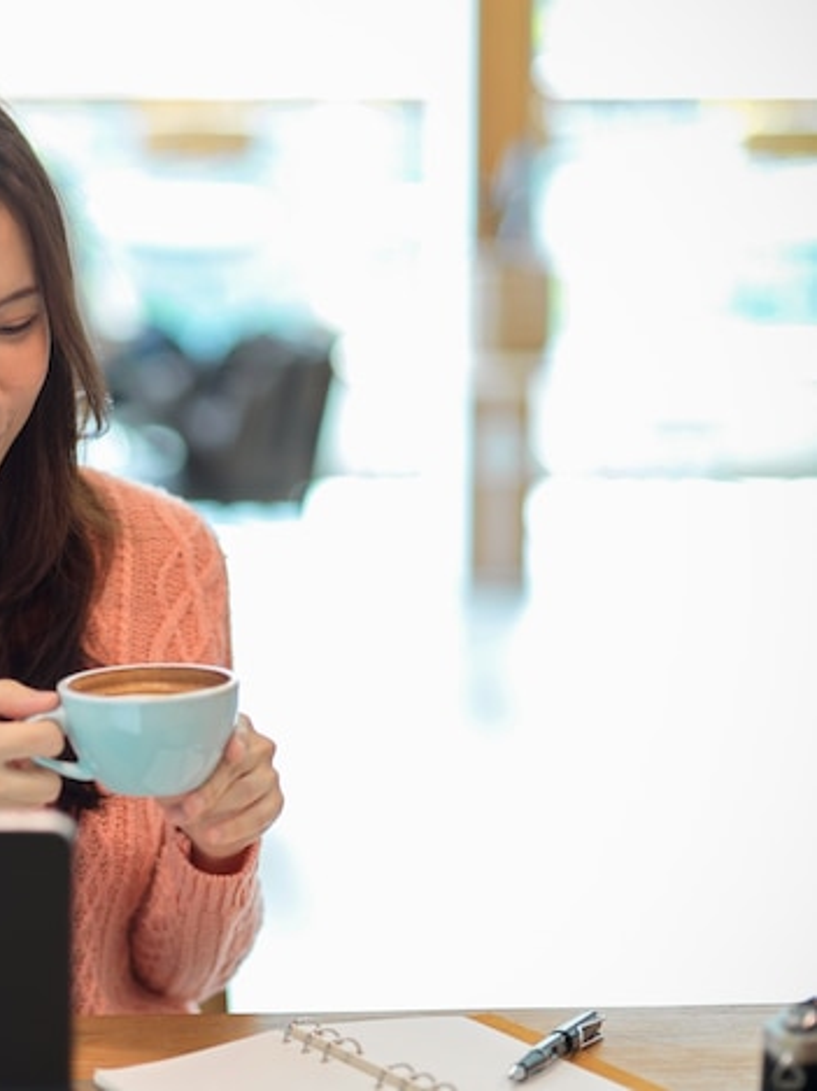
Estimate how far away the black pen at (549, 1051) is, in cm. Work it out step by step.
Opposite edges: (509, 1072), (604, 1020)
True span across the line of sight ≈ 6.1 cm
Span in the image = √((604 − 509)² + (1072 − 1020)²) = 108 px
Focal length ≈ 2970 px
Distance from the camera = focal length × true span ÷ span in the image = 2970 × 6.1 ÷ 108 = 167.8 cm
